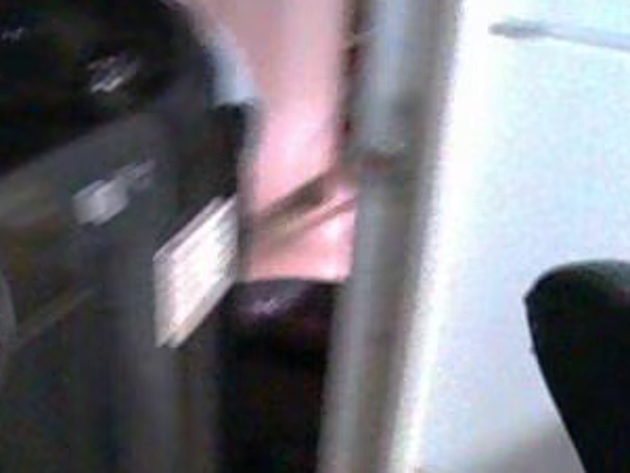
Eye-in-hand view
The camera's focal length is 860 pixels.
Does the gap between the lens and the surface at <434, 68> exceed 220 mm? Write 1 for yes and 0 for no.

1

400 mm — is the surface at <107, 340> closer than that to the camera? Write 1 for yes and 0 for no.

1

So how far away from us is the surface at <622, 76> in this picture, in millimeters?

Roughly 388 mm.

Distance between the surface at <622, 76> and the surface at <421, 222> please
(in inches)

About 4.7 in, straight-line.

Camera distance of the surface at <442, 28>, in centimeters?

Looks like 40.8 cm.

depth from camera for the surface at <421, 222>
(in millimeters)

Around 452 mm.

